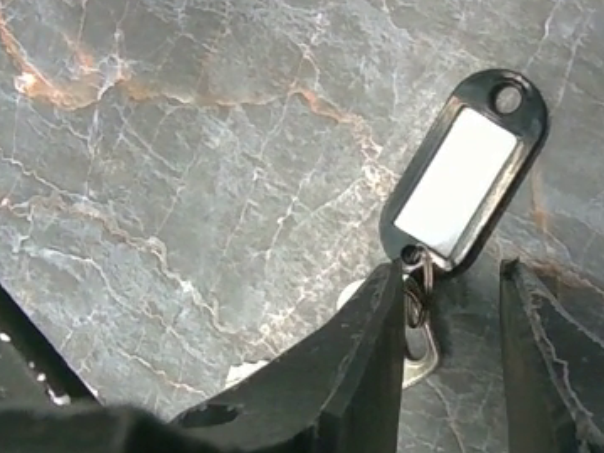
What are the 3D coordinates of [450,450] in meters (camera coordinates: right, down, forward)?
(0.032, 0.048, 0.154)

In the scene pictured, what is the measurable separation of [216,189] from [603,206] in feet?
0.297

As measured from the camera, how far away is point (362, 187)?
6.48 inches

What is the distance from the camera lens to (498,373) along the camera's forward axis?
150mm

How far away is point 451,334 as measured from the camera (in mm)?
154

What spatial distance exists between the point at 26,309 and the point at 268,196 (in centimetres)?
7.4

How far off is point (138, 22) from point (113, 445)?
17.1 cm

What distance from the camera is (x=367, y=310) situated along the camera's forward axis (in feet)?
0.373

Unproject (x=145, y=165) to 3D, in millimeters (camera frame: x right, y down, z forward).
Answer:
(-37, -15, 191)

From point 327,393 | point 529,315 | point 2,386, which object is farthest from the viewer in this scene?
point 2,386

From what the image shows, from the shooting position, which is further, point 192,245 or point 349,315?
point 192,245

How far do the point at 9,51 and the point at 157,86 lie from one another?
48 millimetres

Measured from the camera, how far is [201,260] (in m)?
0.183

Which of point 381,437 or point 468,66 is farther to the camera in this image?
point 468,66

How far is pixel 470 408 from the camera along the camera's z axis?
15.2 cm

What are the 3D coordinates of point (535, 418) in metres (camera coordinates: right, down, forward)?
(0.025, 0.021, 0.076)

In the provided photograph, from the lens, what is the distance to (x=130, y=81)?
193mm

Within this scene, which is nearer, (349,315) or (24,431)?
(24,431)

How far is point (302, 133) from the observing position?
172 millimetres

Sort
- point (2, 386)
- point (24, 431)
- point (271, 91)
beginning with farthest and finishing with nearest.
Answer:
point (2, 386), point (271, 91), point (24, 431)

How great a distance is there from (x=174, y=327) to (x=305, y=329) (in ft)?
0.113

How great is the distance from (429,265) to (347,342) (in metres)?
0.057

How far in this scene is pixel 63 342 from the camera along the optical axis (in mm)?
200
